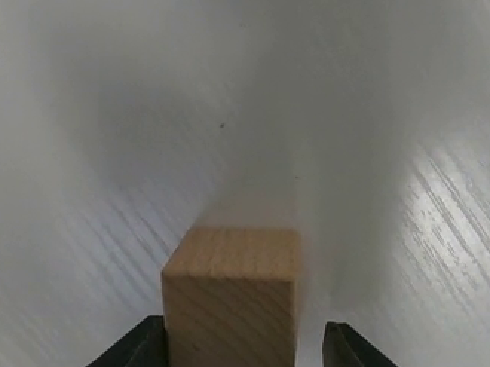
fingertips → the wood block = 1 inch
